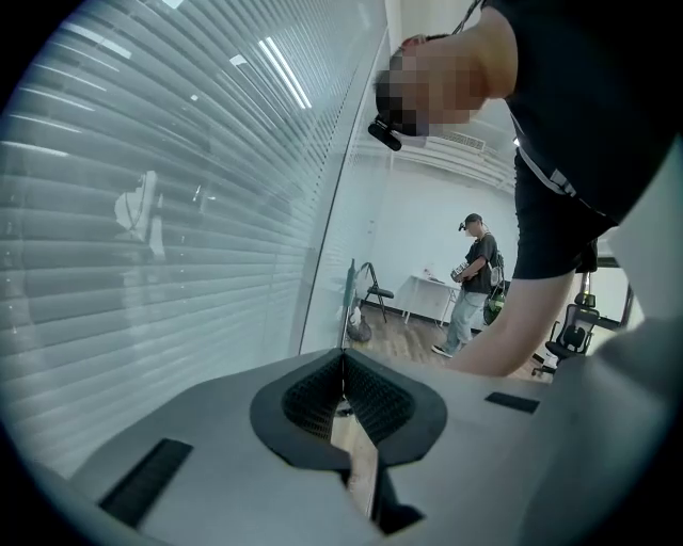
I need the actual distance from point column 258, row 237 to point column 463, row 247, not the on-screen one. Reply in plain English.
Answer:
Somewhere around 3.3 metres.
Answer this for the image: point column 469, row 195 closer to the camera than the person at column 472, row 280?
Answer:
no
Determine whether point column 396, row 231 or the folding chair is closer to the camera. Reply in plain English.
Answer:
Going with the folding chair.
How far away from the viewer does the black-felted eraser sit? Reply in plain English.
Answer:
This image doesn't seem to have a black-felted eraser in it.
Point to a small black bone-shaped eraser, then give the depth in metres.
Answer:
I can't tell, because I don't see any small black bone-shaped eraser.
